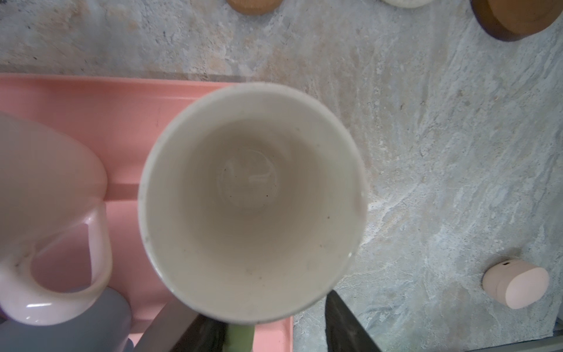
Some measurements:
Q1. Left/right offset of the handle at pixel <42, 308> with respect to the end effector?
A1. left by 9.5 cm

